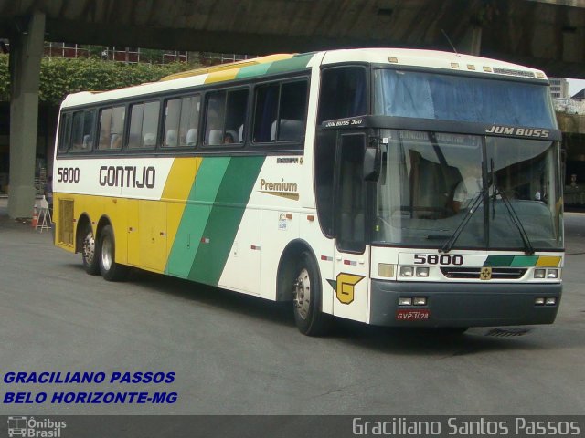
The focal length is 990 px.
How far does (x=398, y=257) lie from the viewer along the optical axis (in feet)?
33.5

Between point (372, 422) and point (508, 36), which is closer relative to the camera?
point (372, 422)

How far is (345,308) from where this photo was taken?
35.3ft

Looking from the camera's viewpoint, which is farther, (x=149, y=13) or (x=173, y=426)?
(x=149, y=13)

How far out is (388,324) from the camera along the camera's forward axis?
33.7 ft

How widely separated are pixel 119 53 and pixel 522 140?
207 feet

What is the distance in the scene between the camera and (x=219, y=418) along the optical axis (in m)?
7.50

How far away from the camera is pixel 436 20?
3403 centimetres

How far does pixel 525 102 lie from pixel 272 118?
10.3 ft

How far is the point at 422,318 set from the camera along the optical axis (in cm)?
1033

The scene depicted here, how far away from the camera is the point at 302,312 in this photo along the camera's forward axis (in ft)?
38.5

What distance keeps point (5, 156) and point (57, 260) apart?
4676cm

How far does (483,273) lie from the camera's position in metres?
10.6

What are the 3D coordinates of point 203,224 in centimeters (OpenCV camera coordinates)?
(-127, 8, 1418)

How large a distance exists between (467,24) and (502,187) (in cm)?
2439

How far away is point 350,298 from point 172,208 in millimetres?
5216

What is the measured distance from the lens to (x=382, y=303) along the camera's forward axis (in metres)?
10.2

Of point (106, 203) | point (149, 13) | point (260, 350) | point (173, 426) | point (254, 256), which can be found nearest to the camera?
point (173, 426)

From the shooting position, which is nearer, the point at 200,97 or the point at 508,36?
the point at 200,97

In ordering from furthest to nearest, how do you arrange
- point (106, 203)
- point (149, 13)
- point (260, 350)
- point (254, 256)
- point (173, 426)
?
point (149, 13), point (106, 203), point (254, 256), point (260, 350), point (173, 426)

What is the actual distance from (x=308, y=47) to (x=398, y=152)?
86.7 feet

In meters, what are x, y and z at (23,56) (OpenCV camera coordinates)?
(-9.08, -5.51, 33.50)

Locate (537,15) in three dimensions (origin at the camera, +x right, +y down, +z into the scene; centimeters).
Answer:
(842, -701, 3406)
